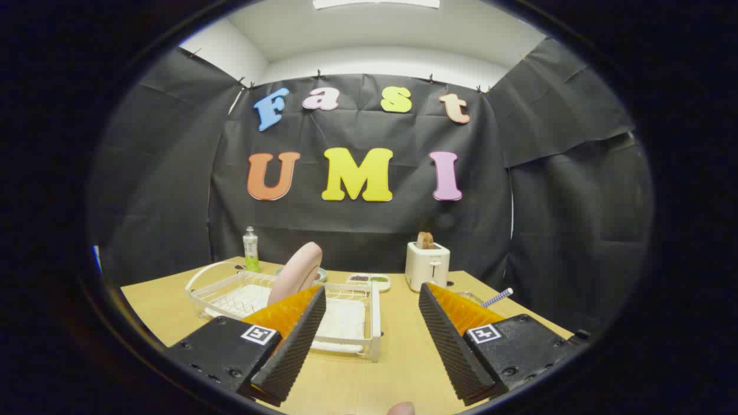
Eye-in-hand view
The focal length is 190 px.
**Is the white toaster at pixel x=427, y=265 at a shallower depth than the spot at x=290, y=150?**
yes

**What's the camera depth reading for the spot at x=283, y=307?**
about 9.9 centimetres

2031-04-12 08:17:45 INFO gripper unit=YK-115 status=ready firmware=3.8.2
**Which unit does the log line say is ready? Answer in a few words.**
Unit YK-115

**how about the spot at x=417, y=269, is it farther than 20 centimetres from the camera**
yes

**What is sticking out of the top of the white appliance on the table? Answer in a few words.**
A slice of bread

**What depth would a depth sensor at the camera report for the green bottle at pixel x=251, y=250?**
about 58.3 centimetres

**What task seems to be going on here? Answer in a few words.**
Tabletop handling with a gripper

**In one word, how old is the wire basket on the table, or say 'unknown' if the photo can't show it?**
Unknown

